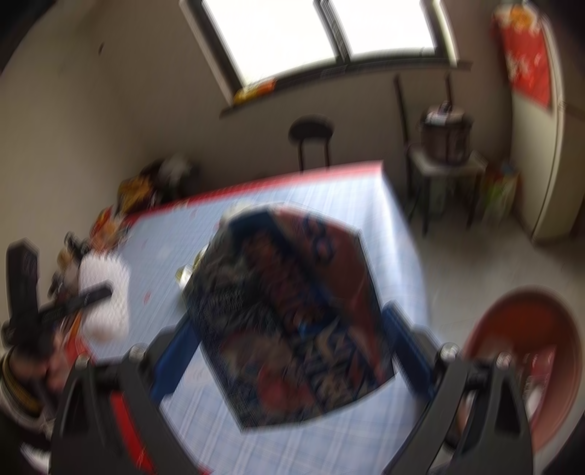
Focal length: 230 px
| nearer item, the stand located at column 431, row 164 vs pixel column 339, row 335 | pixel column 339, row 335 |
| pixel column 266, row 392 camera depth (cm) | 8.6 |
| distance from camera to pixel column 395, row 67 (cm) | 85.2 |
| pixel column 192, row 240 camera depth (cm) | 55.5 |
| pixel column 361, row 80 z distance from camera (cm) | 95.8 |
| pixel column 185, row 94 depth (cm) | 110.1 |
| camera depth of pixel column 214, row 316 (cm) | 9.6 |
